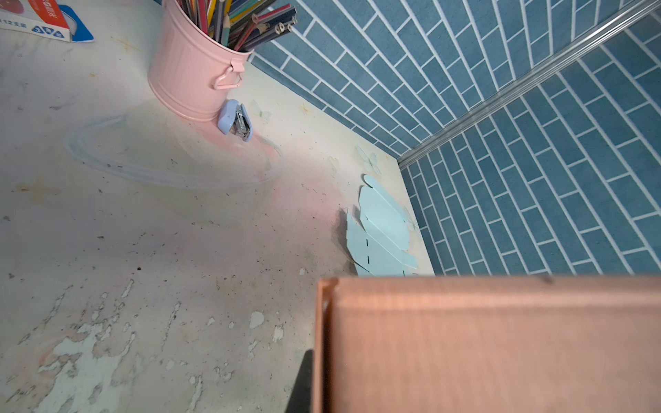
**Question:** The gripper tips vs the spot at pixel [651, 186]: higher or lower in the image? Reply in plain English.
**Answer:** The gripper tips are lower in the image.

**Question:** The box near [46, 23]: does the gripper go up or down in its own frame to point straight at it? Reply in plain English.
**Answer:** To aim directly at the box near [46, 23], the end effector must shift, in its own frame, up.

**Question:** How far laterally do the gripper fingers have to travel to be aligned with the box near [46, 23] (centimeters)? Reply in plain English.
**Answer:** The lateral offset of the box near [46, 23] from the gripper fingertips is 27.5 cm left.

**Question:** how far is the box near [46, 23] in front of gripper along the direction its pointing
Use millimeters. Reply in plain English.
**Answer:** The box near [46, 23] lies ahead of the gripper tips, along the gripper axis, by 241 mm.

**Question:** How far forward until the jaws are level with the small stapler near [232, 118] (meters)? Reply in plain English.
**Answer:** The gripper's remaining advance to be level with the small stapler near [232, 118] is 0.319 m.

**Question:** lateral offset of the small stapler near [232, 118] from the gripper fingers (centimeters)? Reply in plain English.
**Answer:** To be in line with the small stapler near [232, 118], the fingertips should slide 12.9 cm left.

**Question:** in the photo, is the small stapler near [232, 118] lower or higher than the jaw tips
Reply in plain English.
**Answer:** In the photo, the small stapler near [232, 118] appears higher than the jaw tips.

